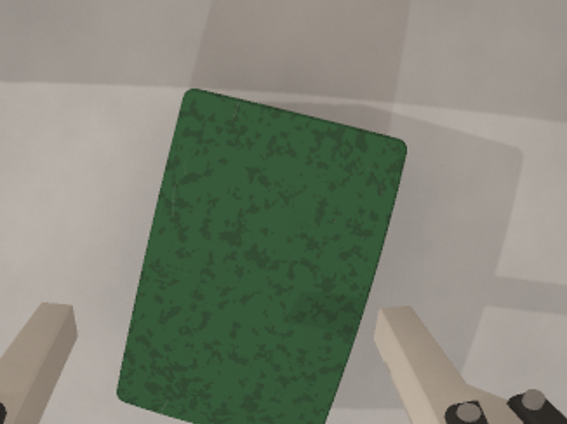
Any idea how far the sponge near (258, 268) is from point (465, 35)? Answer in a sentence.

The estimated distance from point (465, 35) to the sponge near (258, 268) is 0.119 m.

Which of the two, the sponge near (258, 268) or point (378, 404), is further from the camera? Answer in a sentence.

In terms of distance to the camera, between the sponge near (258, 268) and point (378, 404) the larger belongs to point (378, 404).

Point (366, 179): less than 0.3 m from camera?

yes

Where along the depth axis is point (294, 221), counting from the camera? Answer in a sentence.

Point (294, 221) lies at roughly 0.142 m from the camera.

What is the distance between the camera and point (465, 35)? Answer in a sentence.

The camera depth at point (465, 35) is 0.168 m.

